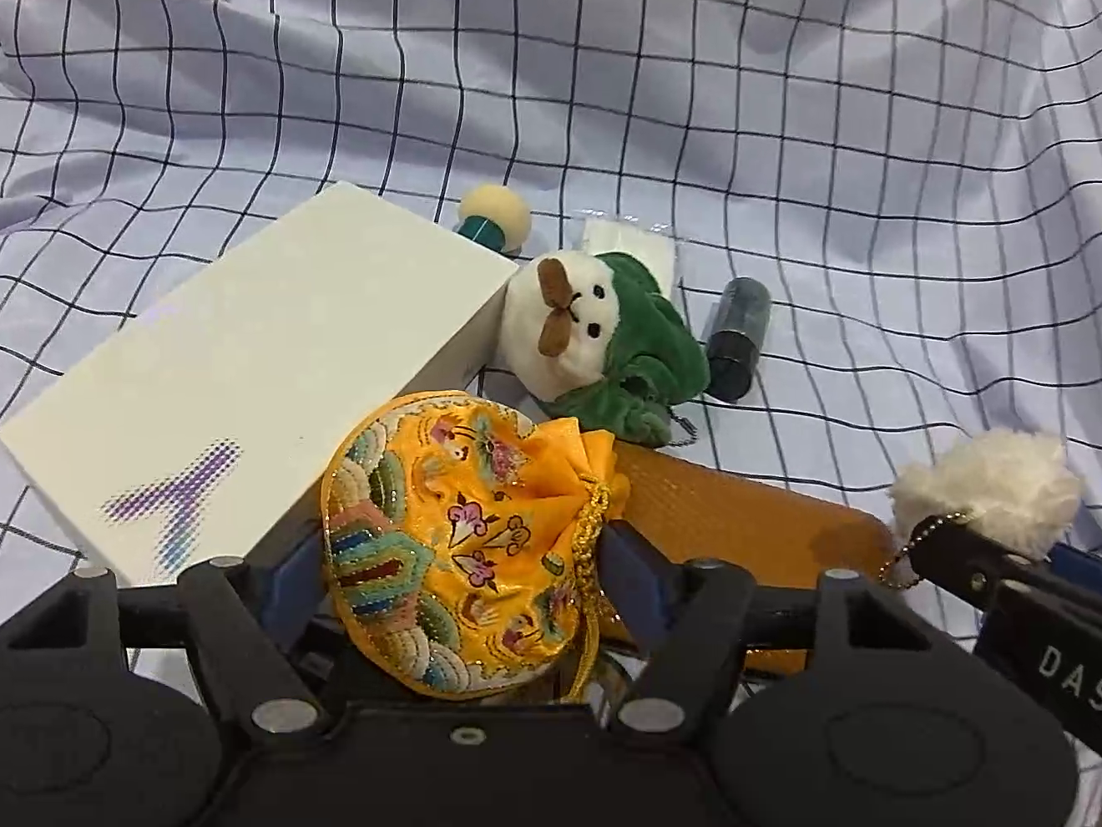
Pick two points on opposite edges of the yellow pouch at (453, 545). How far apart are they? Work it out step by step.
Physical size ≈ 6.4 cm
Edges: (322, 520), (594, 573)
Size in pixels = √((594 − 322)² + (573 − 520)²) = 277 px
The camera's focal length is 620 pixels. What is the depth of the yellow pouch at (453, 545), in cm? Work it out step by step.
Depth = focal length × physical size / size in pixels = 620 × 6.4 / 277 = 14.3 cm
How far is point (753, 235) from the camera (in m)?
0.357
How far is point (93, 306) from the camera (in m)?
0.270
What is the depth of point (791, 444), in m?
0.267
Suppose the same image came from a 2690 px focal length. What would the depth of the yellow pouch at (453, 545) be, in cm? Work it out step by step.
Depth = focal length × physical size / size in pixels = 2690 × 6.4 / 277 = 62.2 cm
